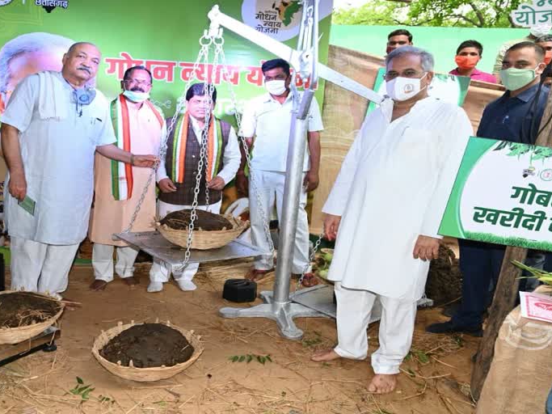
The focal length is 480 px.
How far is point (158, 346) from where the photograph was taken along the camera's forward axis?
2.85 metres

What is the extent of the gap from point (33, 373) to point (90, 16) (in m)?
2.97

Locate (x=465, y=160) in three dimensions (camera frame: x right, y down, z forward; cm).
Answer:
(96, -24, 247)

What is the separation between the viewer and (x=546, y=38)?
14.2ft

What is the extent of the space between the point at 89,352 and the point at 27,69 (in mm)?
2530

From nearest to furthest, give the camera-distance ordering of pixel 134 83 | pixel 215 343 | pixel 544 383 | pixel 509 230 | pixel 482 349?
pixel 544 383 < pixel 509 230 < pixel 482 349 < pixel 215 343 < pixel 134 83

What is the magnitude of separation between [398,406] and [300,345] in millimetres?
878

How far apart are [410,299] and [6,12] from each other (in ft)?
12.9

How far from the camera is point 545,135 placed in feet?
8.49

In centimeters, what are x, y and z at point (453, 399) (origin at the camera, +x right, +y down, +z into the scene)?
(109, 118, 298)

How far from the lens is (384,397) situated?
2.92 m

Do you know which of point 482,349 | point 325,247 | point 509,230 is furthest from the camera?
point 325,247

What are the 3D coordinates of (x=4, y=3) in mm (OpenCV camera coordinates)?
(-2265, -1696, 4045)

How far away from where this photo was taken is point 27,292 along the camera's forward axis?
3109 mm

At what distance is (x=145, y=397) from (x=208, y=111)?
6.03 ft

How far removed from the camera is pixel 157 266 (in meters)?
4.37

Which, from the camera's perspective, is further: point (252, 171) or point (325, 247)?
point (325, 247)

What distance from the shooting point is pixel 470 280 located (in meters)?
3.68

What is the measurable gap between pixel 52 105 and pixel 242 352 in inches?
87.0

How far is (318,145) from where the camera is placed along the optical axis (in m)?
4.60

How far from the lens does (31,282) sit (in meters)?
3.76

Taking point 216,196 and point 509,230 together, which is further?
point 216,196
